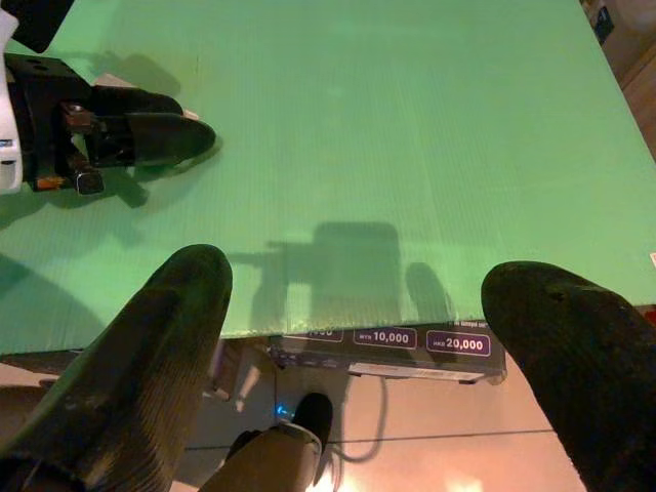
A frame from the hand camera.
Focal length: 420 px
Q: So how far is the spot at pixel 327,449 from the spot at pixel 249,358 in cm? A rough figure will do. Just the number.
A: 20
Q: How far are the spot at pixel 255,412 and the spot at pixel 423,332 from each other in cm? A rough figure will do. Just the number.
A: 55
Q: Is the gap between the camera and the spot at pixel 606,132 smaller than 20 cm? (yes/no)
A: No
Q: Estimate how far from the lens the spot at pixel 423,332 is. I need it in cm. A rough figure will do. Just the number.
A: 23
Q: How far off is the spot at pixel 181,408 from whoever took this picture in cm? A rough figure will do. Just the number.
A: 7
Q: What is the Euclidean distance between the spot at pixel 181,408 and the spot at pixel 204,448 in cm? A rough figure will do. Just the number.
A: 70
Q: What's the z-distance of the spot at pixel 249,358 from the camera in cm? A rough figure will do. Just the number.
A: 73
